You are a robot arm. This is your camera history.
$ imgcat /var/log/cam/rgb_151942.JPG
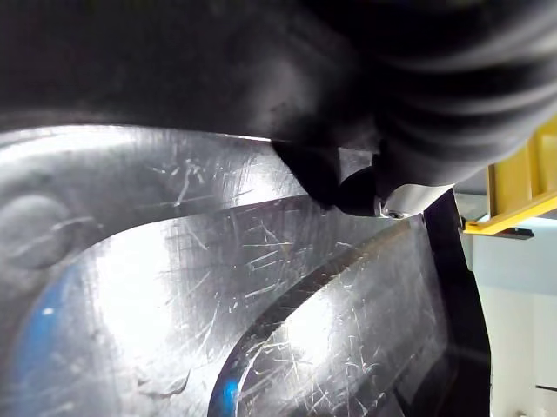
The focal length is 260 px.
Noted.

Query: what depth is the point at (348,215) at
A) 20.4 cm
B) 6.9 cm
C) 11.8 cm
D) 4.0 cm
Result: C
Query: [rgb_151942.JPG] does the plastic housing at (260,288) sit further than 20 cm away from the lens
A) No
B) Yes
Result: A
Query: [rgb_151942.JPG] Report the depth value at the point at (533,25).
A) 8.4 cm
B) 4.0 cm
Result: B
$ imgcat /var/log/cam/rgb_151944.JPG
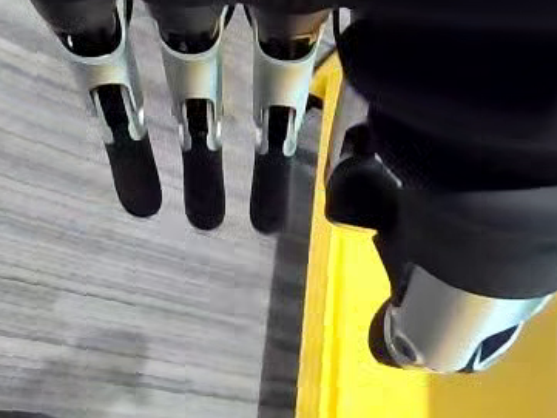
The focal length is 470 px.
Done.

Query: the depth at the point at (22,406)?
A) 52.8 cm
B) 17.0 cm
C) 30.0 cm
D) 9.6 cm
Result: A
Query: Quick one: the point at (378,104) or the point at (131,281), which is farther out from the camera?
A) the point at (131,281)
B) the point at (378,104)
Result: A
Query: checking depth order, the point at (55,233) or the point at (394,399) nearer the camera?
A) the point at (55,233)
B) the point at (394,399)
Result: B
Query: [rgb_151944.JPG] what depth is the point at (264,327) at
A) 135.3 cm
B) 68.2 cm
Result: B
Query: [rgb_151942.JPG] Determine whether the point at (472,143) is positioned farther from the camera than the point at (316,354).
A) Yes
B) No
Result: B
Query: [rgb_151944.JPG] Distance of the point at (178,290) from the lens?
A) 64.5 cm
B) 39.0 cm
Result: A
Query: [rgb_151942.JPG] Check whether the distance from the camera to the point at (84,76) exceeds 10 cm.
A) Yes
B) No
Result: B
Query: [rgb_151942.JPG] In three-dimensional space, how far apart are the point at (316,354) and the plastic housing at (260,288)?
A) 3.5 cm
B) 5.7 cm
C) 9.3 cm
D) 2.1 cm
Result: A
